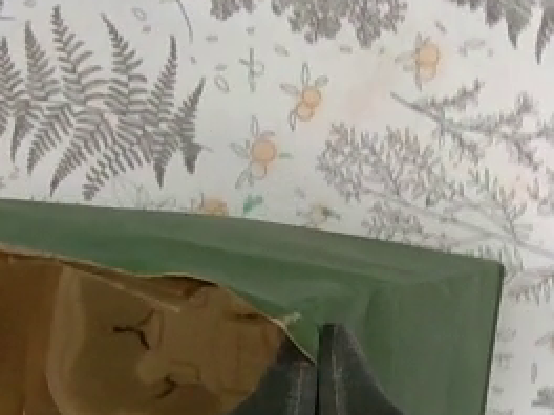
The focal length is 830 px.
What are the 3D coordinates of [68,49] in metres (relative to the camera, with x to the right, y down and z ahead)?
(-0.112, -0.085, 0.457)

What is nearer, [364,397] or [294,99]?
[364,397]

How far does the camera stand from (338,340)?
134mm

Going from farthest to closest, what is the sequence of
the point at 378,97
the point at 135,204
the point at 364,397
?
1. the point at 135,204
2. the point at 378,97
3. the point at 364,397

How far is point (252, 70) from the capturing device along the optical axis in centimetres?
42.2

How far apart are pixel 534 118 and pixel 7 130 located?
0.937 ft

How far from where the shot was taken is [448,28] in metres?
0.39

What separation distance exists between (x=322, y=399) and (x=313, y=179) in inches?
12.11

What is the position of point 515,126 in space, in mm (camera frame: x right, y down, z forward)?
(111, -37, 379)

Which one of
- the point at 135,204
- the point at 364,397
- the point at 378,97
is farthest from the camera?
the point at 135,204

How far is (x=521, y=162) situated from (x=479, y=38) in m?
0.06

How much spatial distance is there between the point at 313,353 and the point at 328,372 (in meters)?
0.01

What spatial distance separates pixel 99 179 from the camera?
45.4 cm

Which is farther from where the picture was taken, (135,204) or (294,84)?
(135,204)

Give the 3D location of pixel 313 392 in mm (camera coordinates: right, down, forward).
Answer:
(5, 25, 110)

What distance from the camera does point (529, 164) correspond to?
1.237 ft

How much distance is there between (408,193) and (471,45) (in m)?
0.08

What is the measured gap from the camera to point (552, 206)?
14.74 inches

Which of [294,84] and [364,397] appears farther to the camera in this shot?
[294,84]

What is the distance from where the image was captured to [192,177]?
1.428ft

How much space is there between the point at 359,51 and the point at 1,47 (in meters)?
0.21

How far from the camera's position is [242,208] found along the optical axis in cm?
42.6

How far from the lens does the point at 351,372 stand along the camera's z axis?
0.384ft
